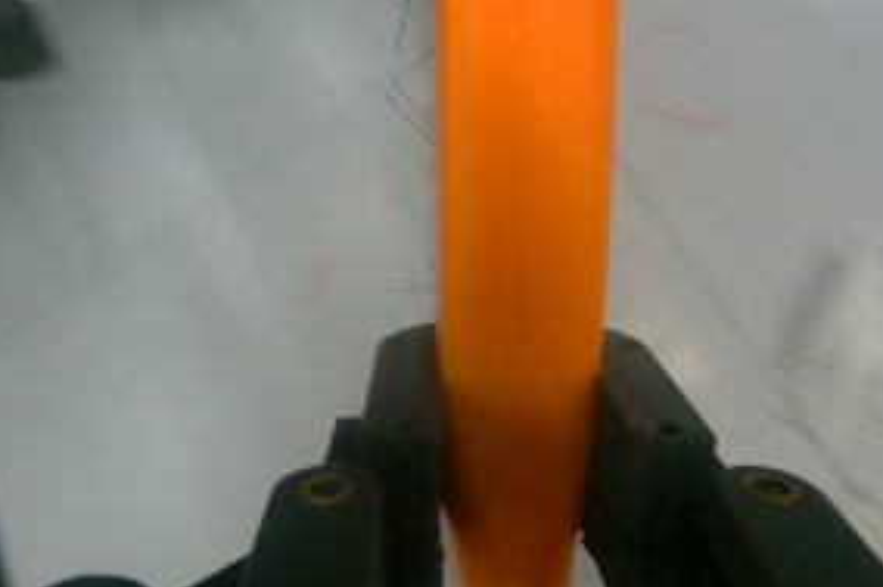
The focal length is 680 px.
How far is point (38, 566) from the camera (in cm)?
18.2
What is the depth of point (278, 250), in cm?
18.2
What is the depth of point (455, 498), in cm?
9.4
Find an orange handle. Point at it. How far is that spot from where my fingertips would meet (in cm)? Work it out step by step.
Where the fingertips would meet: at (500, 383), depth ≈ 11.2 cm
Orange handle: at (527, 23), depth ≈ 7.8 cm
Ahead = object depth - fingertip depth = 7.8 - 11.2 = -3.4 cm
Right of the fingertips ≈ 0.0 cm
Down from the fingertips ≈ -4.4 cm
Straight-line distance = √(ahead² + right² + down²) = √((-3.4)² + 0.0² + (-4.4)²) = 5.6 cm
